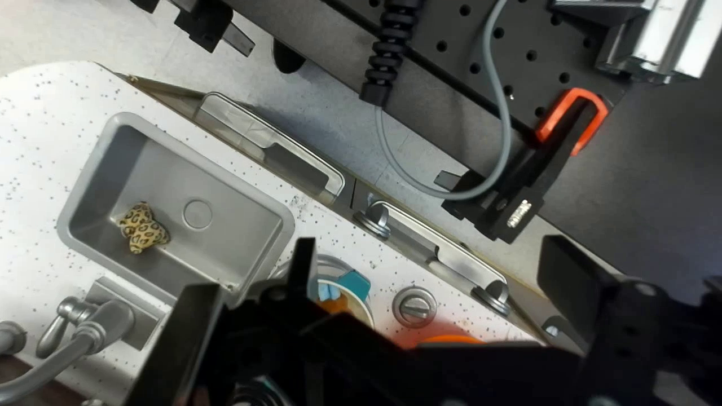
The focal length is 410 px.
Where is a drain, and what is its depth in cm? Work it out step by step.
Position in the image: (196, 212)
Opposite edges: (197, 200), (197, 229)
Size in pixels = 229 − 200 = 29 px
Actual size ≈ 4.0 cm
Depth = focal length × actual size / size in pixels = 410 × 4.0 / 29 = 56.6 cm
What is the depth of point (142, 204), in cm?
56.3
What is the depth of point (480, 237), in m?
1.08
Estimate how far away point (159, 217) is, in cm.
57.3
